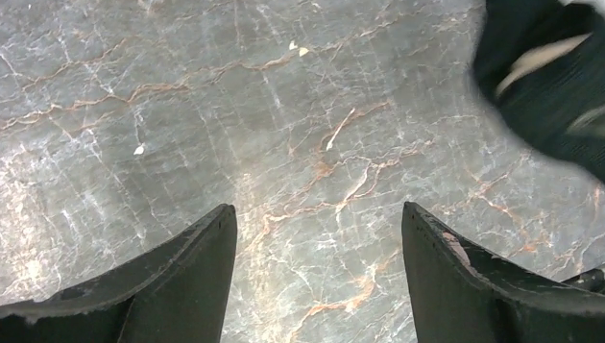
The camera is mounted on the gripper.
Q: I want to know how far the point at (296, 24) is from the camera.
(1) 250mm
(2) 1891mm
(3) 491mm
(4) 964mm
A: 1
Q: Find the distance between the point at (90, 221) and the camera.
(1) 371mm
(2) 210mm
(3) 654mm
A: 2
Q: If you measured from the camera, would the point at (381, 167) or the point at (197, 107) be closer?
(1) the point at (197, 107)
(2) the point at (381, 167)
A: 1
